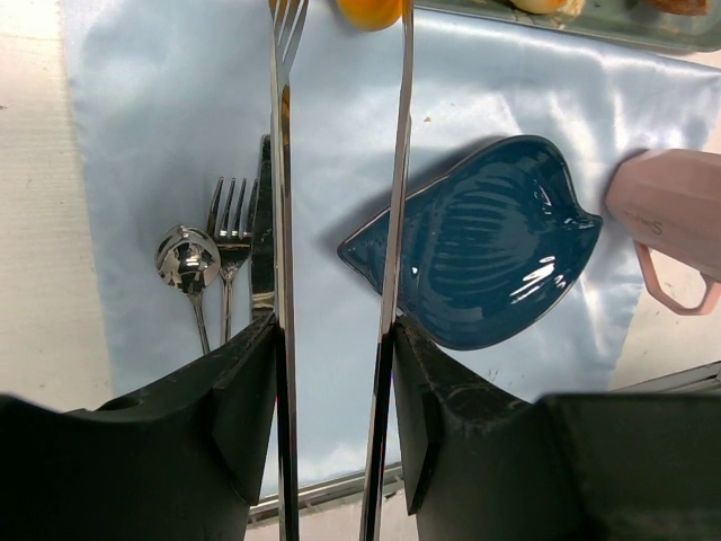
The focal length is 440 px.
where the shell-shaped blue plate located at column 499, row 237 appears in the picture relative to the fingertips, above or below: Above.
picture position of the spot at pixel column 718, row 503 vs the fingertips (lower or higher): Lower.
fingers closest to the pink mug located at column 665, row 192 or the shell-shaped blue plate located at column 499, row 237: The shell-shaped blue plate.
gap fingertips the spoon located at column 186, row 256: 12 cm.
